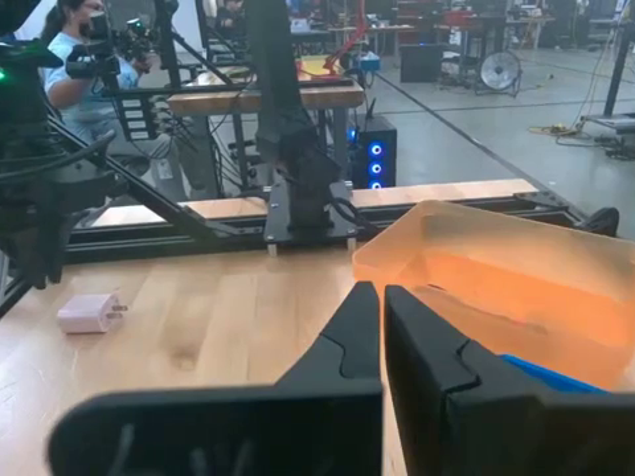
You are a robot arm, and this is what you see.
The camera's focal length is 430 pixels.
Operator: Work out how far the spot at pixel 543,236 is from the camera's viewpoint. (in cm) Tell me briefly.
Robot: About 47.9 cm from the camera.
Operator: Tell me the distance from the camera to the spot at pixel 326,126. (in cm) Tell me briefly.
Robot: The depth is 200.8 cm.
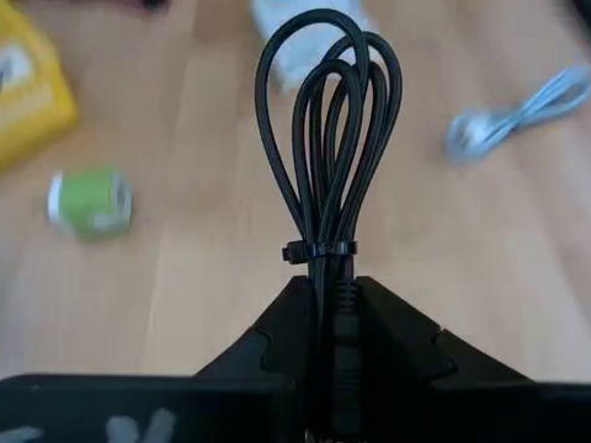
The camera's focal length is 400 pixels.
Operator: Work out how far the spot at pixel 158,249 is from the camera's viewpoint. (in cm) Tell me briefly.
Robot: About 24.8 cm from the camera.
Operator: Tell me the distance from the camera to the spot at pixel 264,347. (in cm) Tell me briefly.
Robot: The depth is 6.5 cm.
